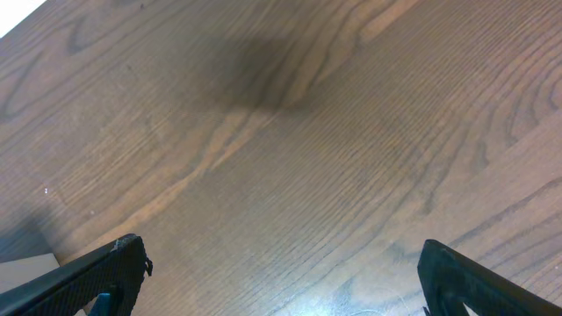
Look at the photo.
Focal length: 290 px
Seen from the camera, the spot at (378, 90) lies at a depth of 31.0 cm.
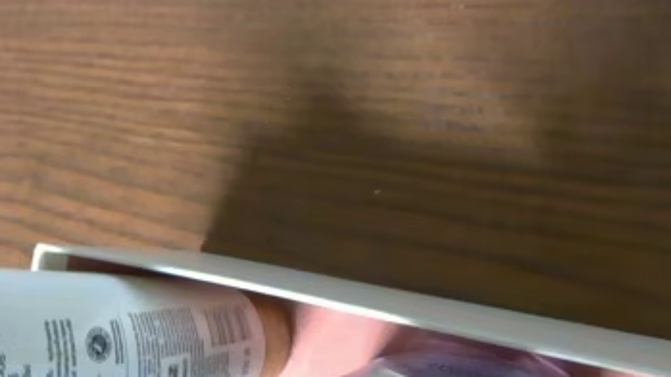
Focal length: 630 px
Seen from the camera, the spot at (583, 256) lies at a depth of 21.5 cm.
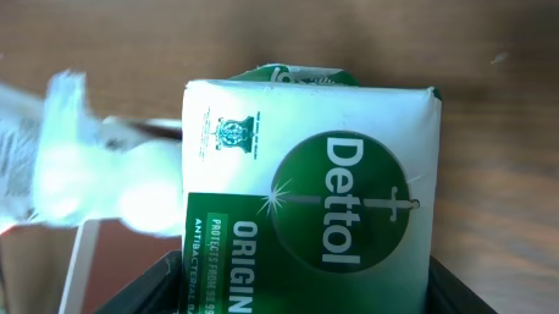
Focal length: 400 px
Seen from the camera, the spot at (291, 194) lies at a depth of 7.7 cm.
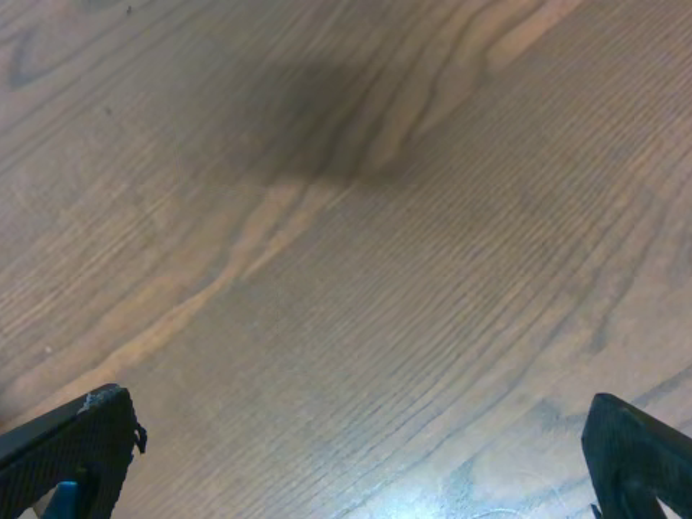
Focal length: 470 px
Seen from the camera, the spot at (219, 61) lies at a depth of 35.4 cm.
